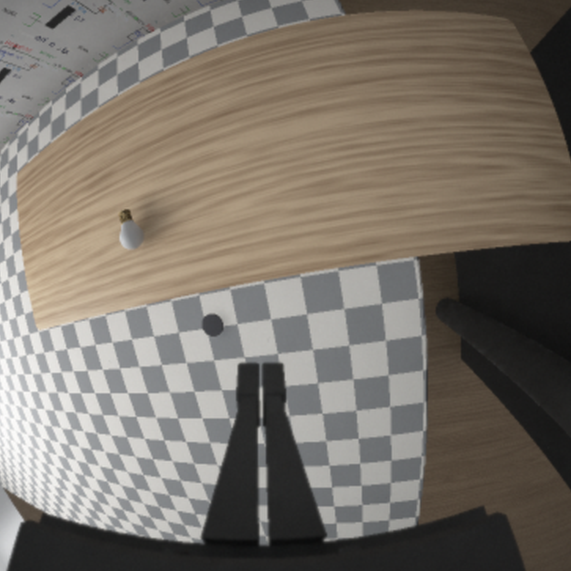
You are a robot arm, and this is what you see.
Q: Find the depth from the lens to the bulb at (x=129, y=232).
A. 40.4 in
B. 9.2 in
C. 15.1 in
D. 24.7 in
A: B. 9.2 in
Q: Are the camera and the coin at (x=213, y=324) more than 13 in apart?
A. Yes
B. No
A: B. No
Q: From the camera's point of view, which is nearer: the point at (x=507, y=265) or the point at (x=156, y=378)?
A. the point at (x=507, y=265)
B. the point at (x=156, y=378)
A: B. the point at (x=156, y=378)
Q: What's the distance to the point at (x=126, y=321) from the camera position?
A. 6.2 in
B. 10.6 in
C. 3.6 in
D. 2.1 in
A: B. 10.6 in
